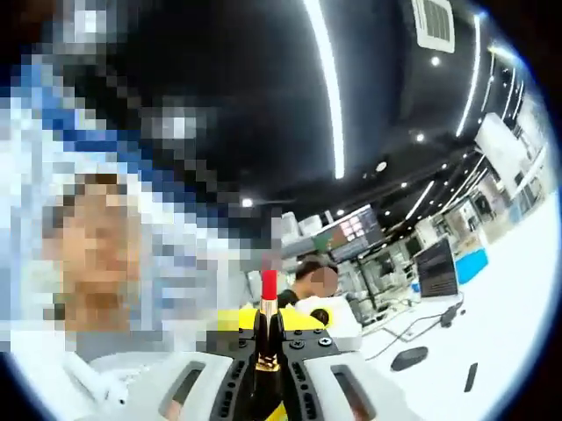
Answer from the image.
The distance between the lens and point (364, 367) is 5.5 centimetres.
